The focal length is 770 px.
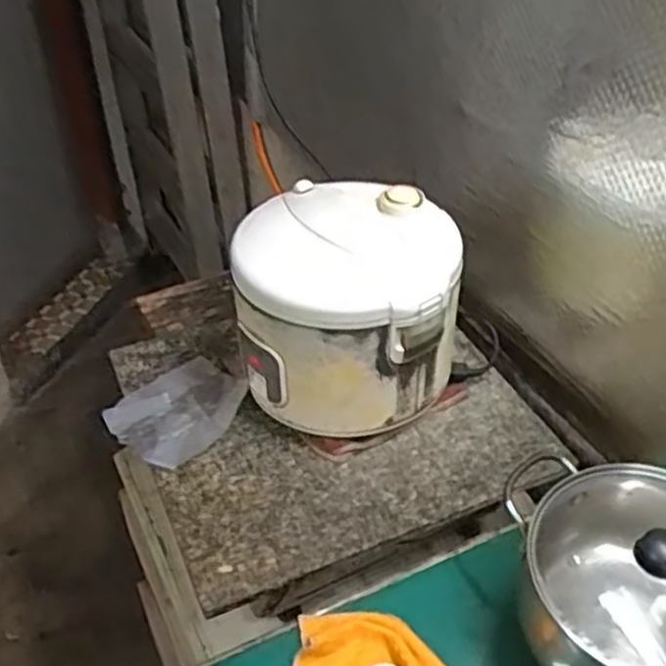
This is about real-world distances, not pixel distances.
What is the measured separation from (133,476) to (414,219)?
1.810ft

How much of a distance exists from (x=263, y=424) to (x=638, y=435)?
464mm

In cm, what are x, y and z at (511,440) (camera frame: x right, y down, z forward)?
(22.4, 13.5, 94.4)

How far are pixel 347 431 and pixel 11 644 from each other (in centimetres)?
110.2

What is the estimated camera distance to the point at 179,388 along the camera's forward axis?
3.369 ft

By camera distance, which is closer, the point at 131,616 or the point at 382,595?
the point at 382,595

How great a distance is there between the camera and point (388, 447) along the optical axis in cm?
93.7

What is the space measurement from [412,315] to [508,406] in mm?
260

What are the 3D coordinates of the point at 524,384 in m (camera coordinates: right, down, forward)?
(0.266, 0.071, 1.047)

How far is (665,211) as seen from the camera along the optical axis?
759 millimetres

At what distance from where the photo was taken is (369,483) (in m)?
0.899

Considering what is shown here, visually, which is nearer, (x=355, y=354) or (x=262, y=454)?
(x=355, y=354)

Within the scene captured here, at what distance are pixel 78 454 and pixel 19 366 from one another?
389 millimetres

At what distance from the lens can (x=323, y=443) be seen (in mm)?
931

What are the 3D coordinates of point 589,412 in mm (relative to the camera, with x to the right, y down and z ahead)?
(339, 105, 988)

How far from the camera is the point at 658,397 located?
863 mm

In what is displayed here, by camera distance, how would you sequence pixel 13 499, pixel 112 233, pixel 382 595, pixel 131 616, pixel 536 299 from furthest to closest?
pixel 112 233 → pixel 13 499 → pixel 131 616 → pixel 536 299 → pixel 382 595

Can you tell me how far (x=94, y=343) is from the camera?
2.266 metres

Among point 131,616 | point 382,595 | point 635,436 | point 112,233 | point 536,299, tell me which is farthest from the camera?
point 112,233

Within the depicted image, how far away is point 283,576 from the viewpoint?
0.803m

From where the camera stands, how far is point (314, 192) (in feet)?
2.945

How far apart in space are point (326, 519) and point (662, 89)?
0.563m

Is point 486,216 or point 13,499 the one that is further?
point 13,499
